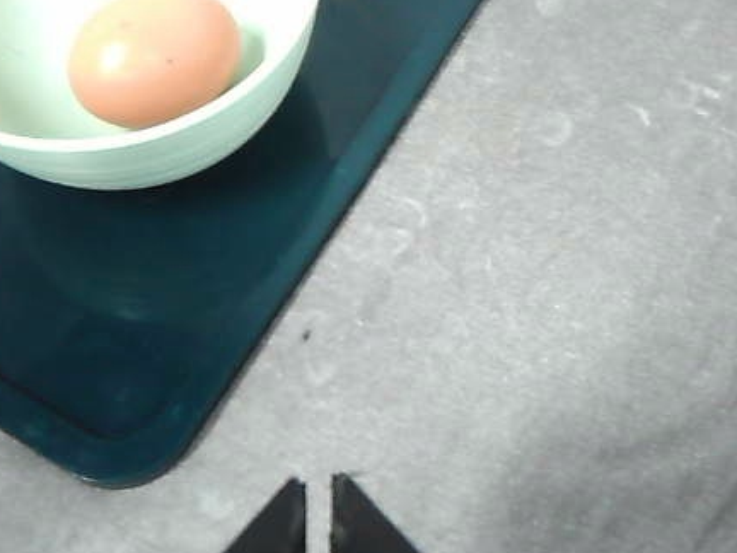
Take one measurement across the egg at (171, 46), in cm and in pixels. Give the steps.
Physical size ≈ 5.6 cm
Opposite edges: (72, 86), (234, 22)
Size in the image = sqrt((234 - 72)^2 + (86 - 22)^2) = 174 px
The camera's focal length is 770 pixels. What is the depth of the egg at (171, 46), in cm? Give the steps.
Depth = focal length * physical size / size in the image = 770 * 5.6 / 174 = 24.8 cm
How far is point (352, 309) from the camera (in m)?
0.251
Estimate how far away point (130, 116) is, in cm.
24.3
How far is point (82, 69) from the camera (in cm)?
24.9
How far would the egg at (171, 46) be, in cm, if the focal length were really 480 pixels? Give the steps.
Depth = focal length * physical size / size in the image = 480 * 5.6 / 174 = 15.4 cm
